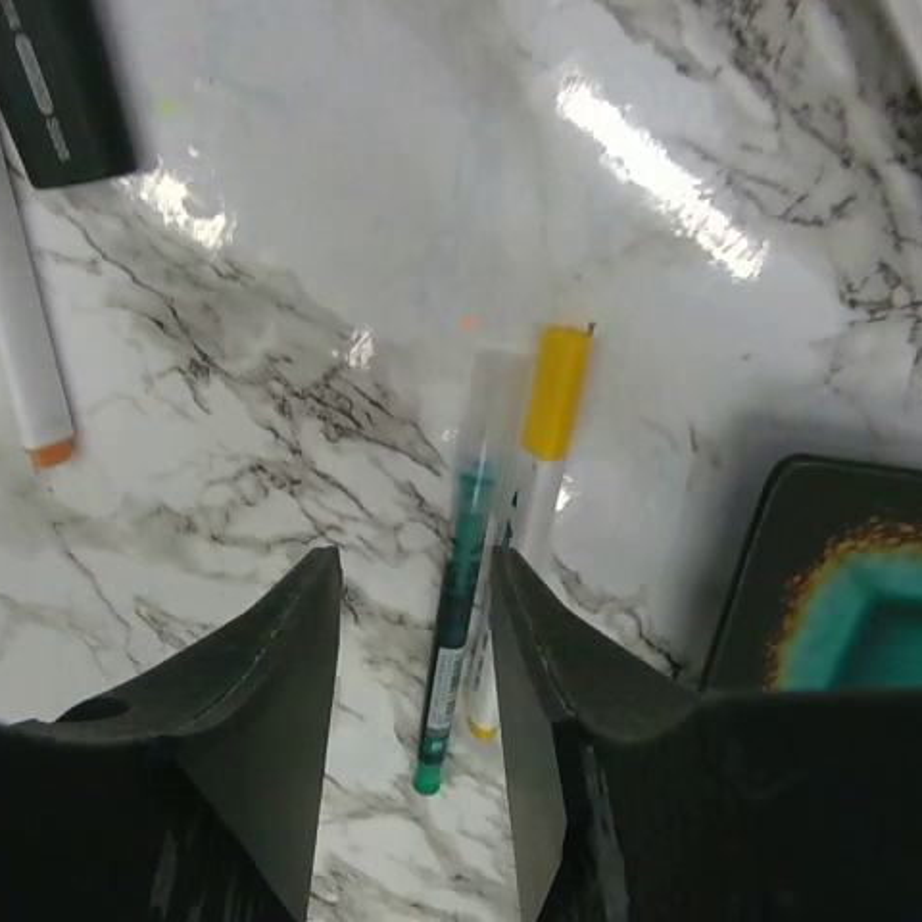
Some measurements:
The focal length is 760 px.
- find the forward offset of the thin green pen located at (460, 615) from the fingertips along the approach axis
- 0.020 m
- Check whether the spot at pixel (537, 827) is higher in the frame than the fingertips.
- no
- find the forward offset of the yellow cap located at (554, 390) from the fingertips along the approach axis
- 0.046 m
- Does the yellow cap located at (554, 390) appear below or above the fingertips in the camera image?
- above
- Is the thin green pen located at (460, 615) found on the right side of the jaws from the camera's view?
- yes
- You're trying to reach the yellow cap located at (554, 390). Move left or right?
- right
